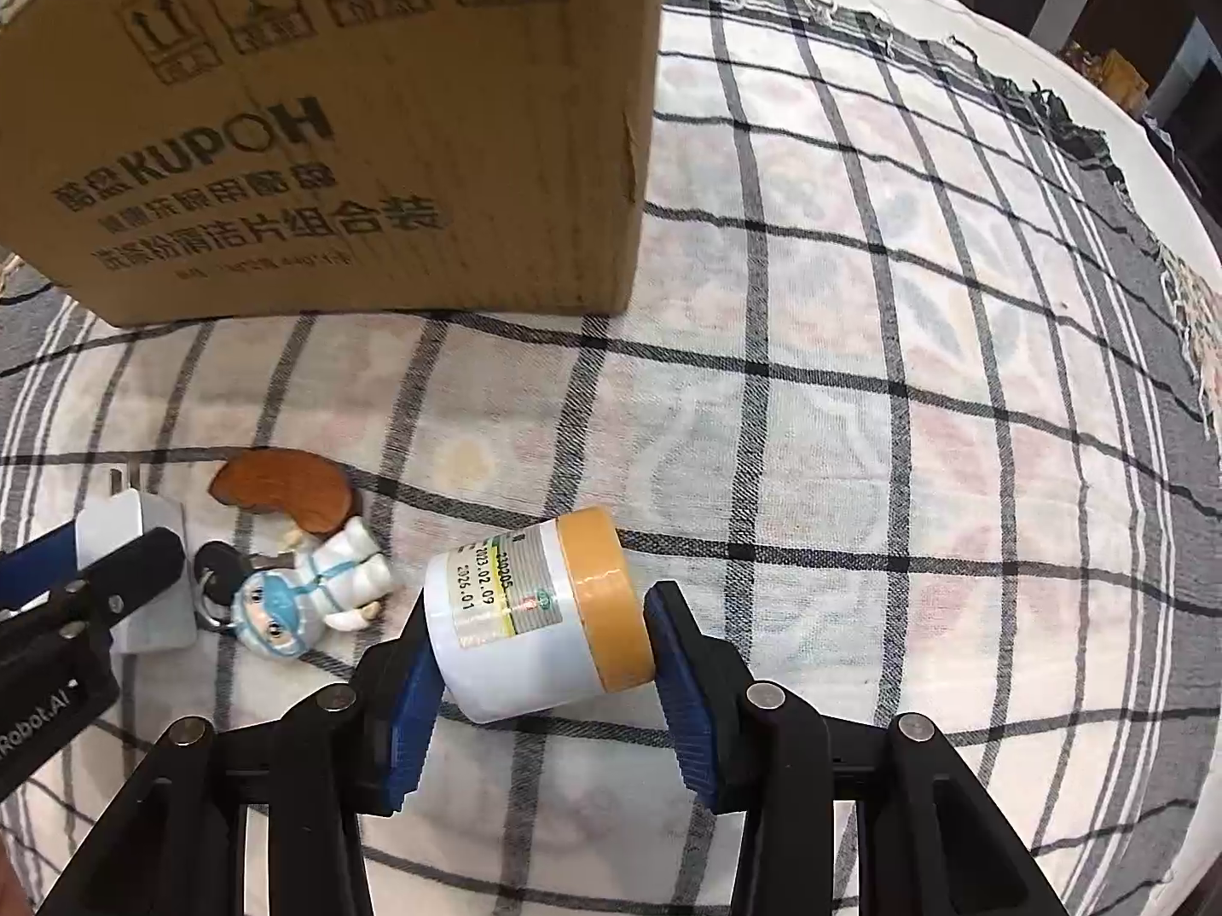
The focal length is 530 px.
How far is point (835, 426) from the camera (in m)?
0.147
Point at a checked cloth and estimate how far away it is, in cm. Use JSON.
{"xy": [888, 403], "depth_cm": 14.8}
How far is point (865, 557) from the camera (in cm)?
13.6
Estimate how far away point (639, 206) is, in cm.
11.2
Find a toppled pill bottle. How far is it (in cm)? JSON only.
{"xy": [532, 615], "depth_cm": 9.2}
